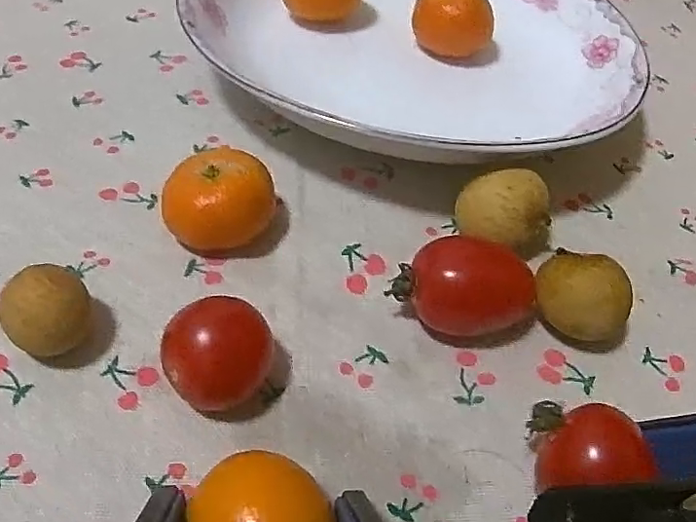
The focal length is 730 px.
Q1. With respect to the white floral plate at pixel (561, 74), is the red tomato at pixel (215, 351) on the right or the left as seen in the photo?
A1. left

Q2. Looking at the white floral plate at pixel (561, 74), would the red tomato at pixel (215, 351) have to come closer to the camera or go farther from it to end up there?
A2. farther

Q3. In the frame, which way do you look from the white floral plate at pixel (561, 74) to find the red tomato at pixel (215, 351): down or up?
A3. down

Q4. Does the red tomato at pixel (215, 351) come in wider than 0.04m?
A4. nope

